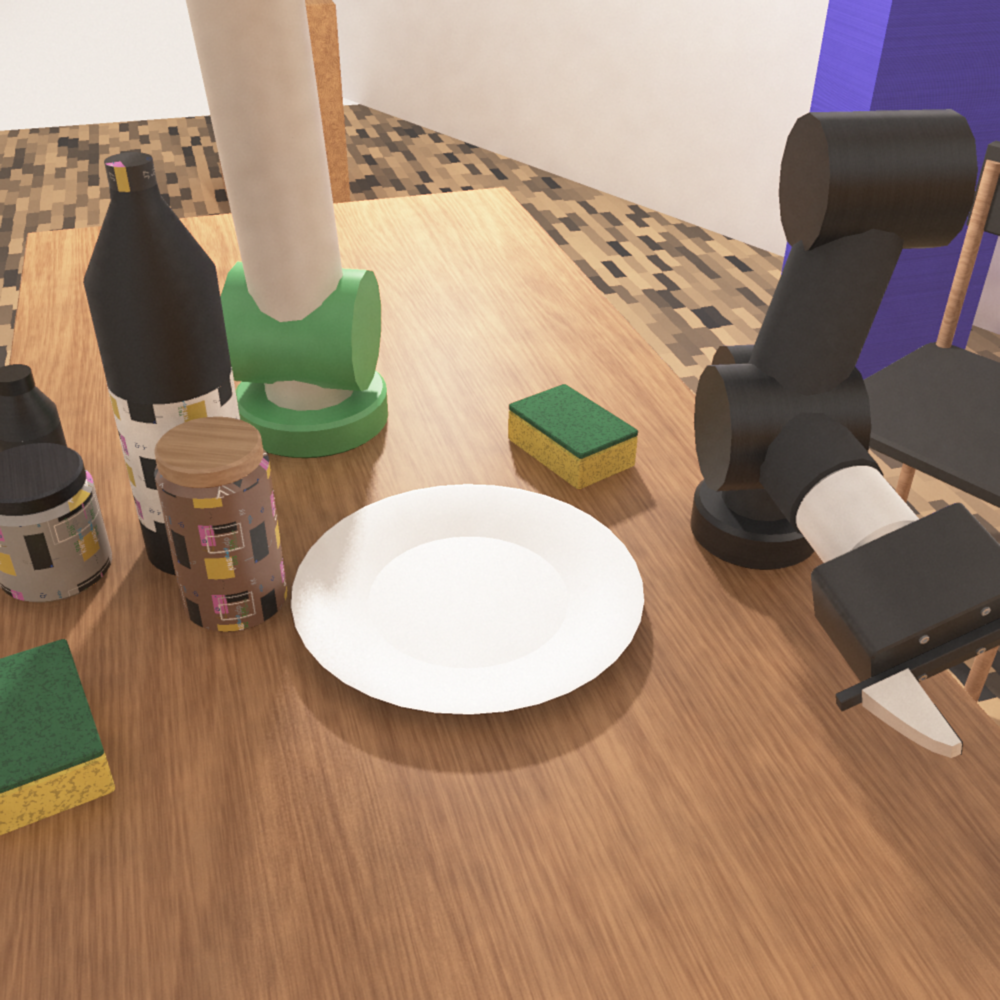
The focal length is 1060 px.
From the viewpoint of this photo, the sponge at x=572, y=435 is 93 centimeters away.
Seen from the camera, the jar at x=221, y=522 lies at a depth of 71 centimeters.
The distance of pixel x=554, y=355 from the sponge at x=572, y=435 is about 23 centimeters.
From the viewpoint of this photo, the plate at x=467, y=599 is 80 centimeters away.
